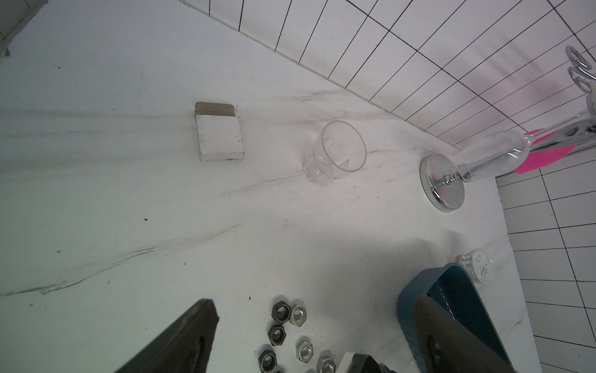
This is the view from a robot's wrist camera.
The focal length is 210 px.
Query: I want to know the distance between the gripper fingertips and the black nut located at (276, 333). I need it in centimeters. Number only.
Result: 24.0
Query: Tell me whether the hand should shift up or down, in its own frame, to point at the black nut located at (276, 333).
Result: down
